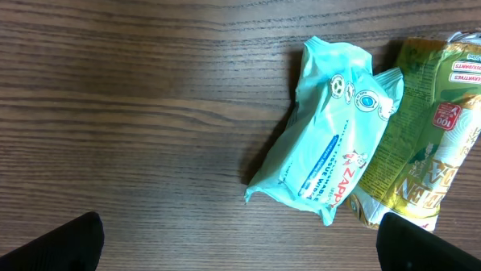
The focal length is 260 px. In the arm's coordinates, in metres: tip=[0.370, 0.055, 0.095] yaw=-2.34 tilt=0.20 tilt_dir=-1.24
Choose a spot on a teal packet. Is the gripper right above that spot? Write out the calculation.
Teal packet: pixel (348, 100)
Going straight down, the gripper lands at: (221, 141)
Offset right in the image: about 0.076 m
Offset up in the image: about 0.035 m
Image right, in the arm's axes = (cos(yaw), sin(yaw)) = (cos(-2.34), sin(-2.34)) = (-0.696, -0.718)
Image up, in the arm's axes = (-sin(yaw), cos(yaw)) = (0.718, -0.696)
Move = offset right * image right + offset up * image up = 0.076 * (-0.696, -0.718) + 0.035 * (0.718, -0.696) = (-0.028, -0.079) m
New position = tip + move = (0.370, 0.055) + (-0.028, -0.079) = (0.342, -0.024) m
Distance to move = sqrt((-0.028)^2 + (-0.079)^2) = 0.084 m
Lined up (within 0.02 m)? 0.084 >= 0.02, so no
